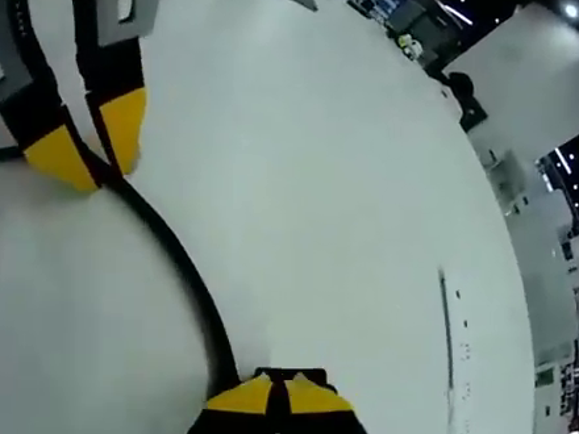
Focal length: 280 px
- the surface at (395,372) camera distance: 16 cm
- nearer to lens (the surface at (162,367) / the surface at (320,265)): The surface at (162,367)
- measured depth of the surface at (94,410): 7 cm
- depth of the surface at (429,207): 31 cm
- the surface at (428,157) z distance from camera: 40 cm
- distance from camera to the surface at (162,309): 11 cm
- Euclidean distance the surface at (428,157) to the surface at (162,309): 43 cm
